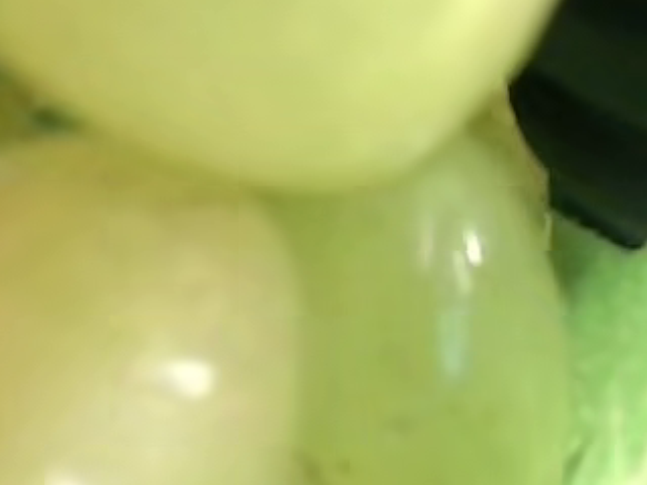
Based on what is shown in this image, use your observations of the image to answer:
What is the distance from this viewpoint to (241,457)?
0.198ft

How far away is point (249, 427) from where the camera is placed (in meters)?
0.061

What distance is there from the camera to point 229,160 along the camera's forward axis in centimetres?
6.2

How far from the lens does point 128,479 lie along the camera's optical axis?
5.4 centimetres

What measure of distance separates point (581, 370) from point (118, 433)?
0.052 meters

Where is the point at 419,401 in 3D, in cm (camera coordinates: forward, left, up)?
(6.2, -1.0, -1.6)

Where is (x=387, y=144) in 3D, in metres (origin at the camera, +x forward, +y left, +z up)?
(0.063, -0.006, 0.009)

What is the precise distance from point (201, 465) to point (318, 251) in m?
0.023

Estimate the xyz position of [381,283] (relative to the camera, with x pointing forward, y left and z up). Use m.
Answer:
(0.063, -0.006, -0.004)

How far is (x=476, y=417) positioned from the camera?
0.207 feet

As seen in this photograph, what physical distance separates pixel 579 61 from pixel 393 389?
37 mm

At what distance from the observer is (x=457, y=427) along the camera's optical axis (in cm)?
6.3

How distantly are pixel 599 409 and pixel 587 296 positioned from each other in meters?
0.014

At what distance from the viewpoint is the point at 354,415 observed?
0.063m

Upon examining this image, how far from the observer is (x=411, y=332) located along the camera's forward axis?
0.203 feet

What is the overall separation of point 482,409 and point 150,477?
0.108 feet

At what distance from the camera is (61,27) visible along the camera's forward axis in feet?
0.180
